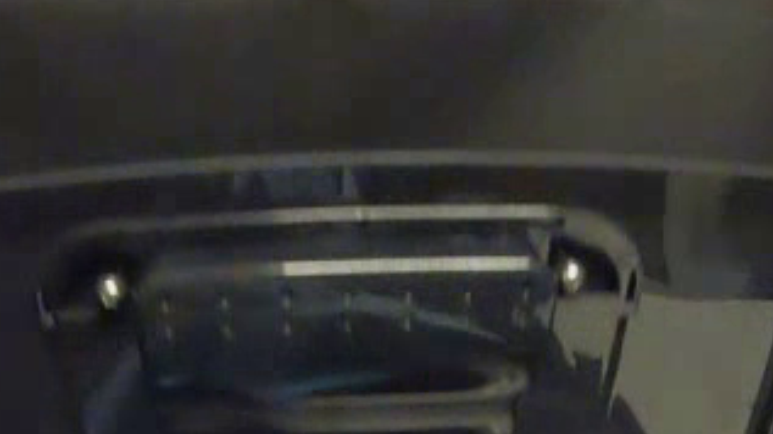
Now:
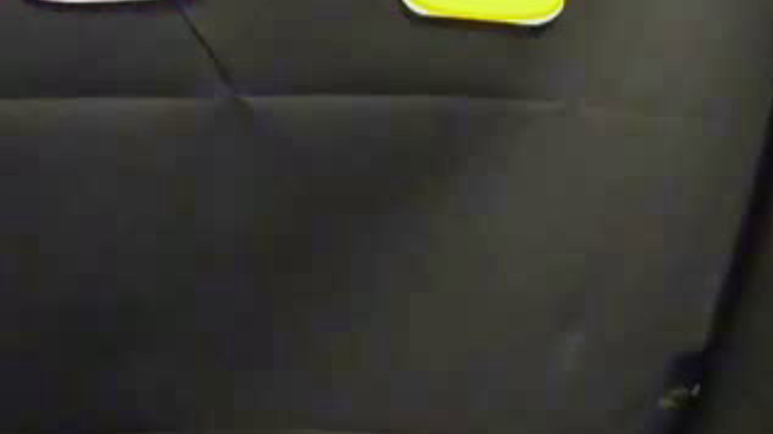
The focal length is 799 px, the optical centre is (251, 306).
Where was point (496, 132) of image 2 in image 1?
[575, 20]
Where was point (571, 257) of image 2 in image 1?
[650, 143]
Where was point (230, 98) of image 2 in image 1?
out of view
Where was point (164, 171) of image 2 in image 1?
[263, 54]
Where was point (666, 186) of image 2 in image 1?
[739, 78]
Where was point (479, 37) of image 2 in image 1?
out of view
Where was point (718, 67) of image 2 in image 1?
out of view
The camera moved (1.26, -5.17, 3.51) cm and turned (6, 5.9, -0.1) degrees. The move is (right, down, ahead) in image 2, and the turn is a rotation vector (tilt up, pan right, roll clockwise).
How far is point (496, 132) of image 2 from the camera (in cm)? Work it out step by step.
Same point in image 1: (575, 20)
Lens distortion: too large to triangulate
Depth: about 63.8 cm
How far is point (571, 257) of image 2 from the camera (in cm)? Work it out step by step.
Same point in image 1: (650, 143)
Lens distortion: too large to triangulate
Depth: about 69.1 cm
